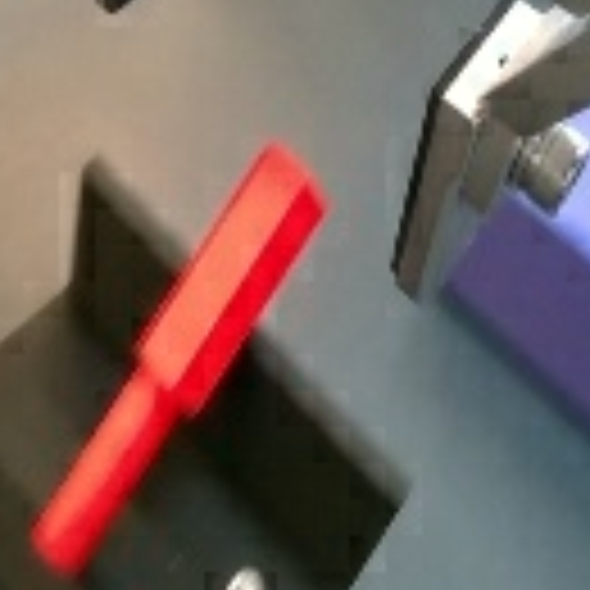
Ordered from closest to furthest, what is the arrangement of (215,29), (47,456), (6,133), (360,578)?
(47,456), (360,578), (6,133), (215,29)

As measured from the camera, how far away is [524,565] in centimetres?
25.5

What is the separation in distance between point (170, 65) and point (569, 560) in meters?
0.231

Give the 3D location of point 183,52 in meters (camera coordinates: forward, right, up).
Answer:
(0.345, -0.056, 0.091)

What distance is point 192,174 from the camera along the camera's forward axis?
0.990 ft

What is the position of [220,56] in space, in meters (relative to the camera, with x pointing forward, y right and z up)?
(0.353, -0.038, 0.091)

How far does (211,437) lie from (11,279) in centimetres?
8.5

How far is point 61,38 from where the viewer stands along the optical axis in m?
0.320

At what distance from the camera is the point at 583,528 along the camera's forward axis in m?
0.273

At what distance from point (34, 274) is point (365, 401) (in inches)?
4.98

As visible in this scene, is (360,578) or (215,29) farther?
(215,29)

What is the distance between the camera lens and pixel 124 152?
0.295 metres

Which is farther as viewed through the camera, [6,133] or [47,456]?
[6,133]

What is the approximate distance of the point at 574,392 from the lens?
295 millimetres

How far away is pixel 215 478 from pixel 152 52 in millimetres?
180

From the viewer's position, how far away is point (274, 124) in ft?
1.108

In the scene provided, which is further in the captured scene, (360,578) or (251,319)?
(360,578)

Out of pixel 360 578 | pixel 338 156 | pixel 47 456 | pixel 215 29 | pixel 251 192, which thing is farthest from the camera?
pixel 215 29

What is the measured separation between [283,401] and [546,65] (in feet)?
0.402

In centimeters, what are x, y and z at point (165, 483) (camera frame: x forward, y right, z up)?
(21.6, -4.0, -4.3)

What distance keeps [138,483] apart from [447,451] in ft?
0.385

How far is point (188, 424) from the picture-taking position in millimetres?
227

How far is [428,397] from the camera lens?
281mm
